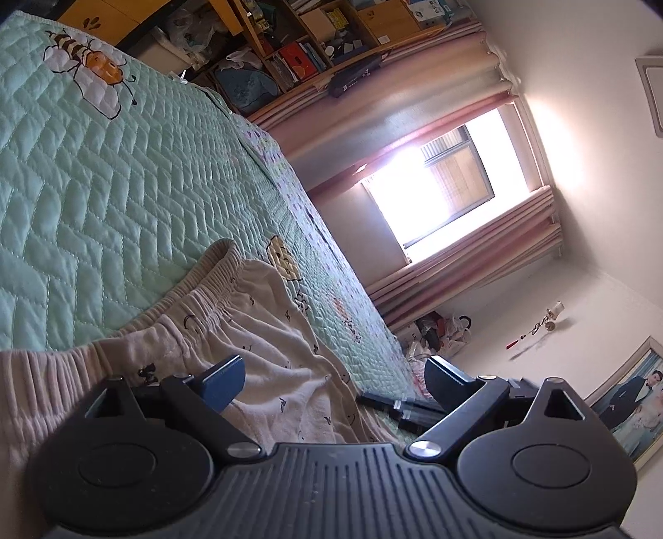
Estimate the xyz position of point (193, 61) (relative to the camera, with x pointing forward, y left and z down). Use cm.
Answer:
(127.9, 81.4, -128.5)

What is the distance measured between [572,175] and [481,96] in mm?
1024

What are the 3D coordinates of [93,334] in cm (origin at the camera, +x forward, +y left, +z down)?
(9.3, 9.5, 1.9)

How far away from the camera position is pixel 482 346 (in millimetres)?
2515

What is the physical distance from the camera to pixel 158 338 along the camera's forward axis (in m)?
0.113

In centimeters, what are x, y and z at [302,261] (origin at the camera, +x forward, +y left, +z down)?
(54.0, 5.9, -4.3)

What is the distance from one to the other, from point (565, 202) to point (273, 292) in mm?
3073

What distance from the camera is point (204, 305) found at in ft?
0.532

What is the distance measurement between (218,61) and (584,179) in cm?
280.9

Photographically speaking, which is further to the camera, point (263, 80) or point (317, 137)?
point (317, 137)

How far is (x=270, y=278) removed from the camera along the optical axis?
24.1 centimetres

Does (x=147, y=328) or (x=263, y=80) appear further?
(x=263, y=80)

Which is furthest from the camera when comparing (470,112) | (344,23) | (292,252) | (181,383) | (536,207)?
(536,207)

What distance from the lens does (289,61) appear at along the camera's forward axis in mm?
1501

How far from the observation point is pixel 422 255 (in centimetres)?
253.3

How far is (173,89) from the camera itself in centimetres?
29.8

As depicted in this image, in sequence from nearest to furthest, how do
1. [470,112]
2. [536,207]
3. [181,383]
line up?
1. [181,383]
2. [470,112]
3. [536,207]

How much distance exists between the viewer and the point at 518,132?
7.063 ft

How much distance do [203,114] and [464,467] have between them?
481 mm

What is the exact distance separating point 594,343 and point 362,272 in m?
2.052

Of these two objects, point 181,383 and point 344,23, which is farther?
point 344,23

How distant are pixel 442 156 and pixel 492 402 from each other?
3.304m

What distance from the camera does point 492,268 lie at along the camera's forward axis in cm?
251.6
